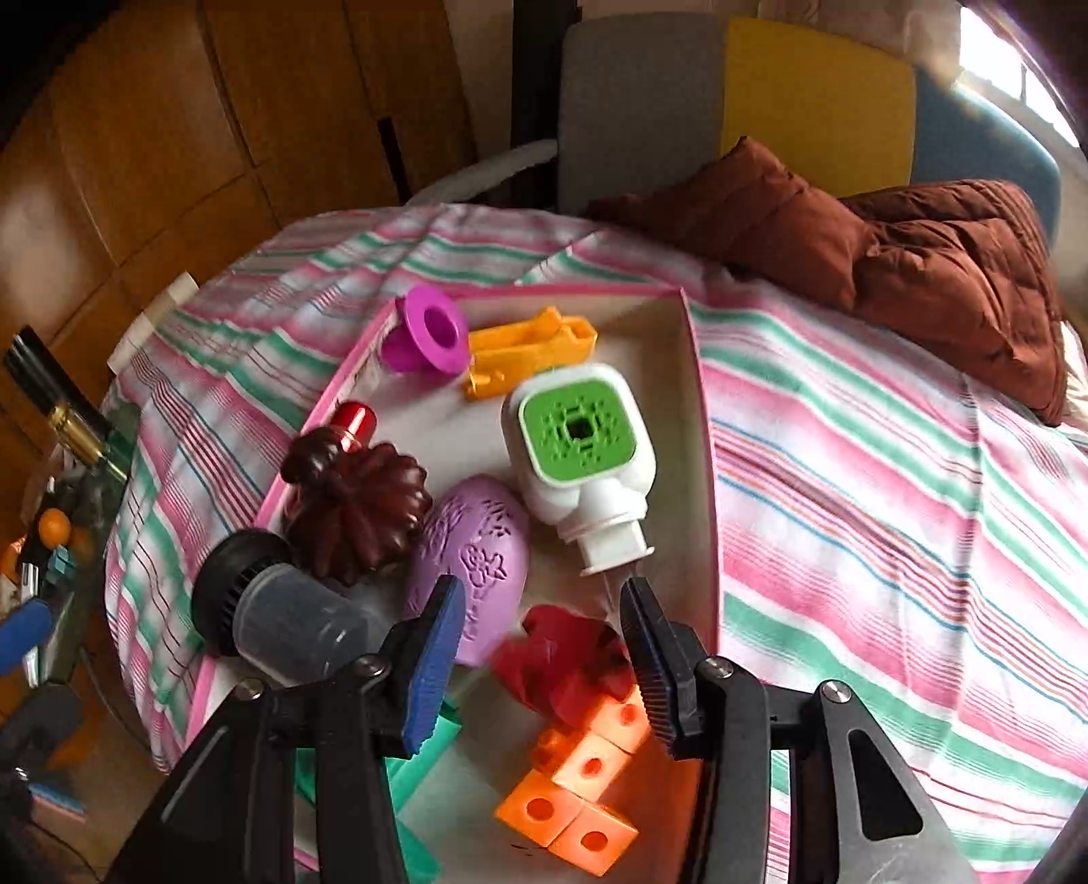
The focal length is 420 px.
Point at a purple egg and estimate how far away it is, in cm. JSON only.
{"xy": [474, 538], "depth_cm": 14.1}
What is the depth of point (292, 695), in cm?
6.7
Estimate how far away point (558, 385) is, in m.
0.148
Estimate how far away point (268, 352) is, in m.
0.303
